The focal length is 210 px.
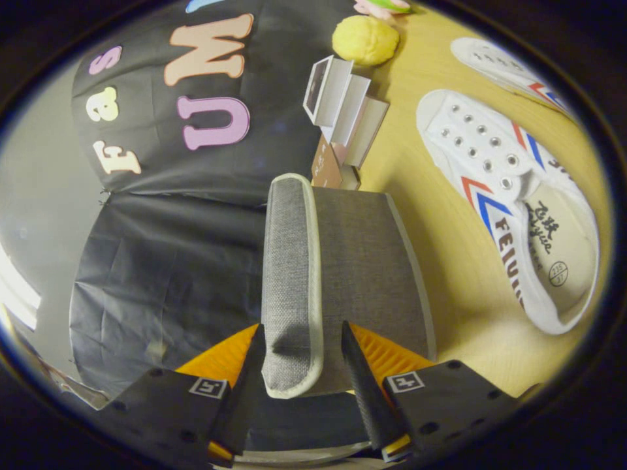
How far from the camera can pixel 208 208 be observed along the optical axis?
1.04 m

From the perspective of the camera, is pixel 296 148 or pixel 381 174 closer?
pixel 381 174

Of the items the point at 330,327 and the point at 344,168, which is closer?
the point at 330,327

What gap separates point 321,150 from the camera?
1.916 ft

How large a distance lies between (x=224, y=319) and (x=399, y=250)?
842 mm

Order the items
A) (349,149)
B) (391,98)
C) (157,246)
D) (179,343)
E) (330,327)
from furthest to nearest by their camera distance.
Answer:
(157,246)
(179,343)
(349,149)
(391,98)
(330,327)

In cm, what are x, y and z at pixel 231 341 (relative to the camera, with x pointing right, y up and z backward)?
(-5.1, -7.7, -11.2)

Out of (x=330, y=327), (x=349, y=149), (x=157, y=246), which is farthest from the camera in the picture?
(x=157, y=246)

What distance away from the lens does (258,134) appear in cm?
82.2

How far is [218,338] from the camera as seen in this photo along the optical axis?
0.75 m

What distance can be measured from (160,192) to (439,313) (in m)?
1.46

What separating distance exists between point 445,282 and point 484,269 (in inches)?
2.22

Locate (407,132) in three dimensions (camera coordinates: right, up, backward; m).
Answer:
(0.146, 0.181, -0.270)

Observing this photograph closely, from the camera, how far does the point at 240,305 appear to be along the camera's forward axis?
852 millimetres

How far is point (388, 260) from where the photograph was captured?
0.23 meters

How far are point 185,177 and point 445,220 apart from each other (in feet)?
4.01

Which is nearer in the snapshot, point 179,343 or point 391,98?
point 391,98

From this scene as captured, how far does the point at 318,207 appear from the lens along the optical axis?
0.823 feet

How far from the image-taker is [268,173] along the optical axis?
3.339 feet

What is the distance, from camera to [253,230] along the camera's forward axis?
1.05m

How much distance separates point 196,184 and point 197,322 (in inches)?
32.93

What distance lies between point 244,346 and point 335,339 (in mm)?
85

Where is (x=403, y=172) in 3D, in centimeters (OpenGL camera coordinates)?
(13.7, 11.0, -29.2)
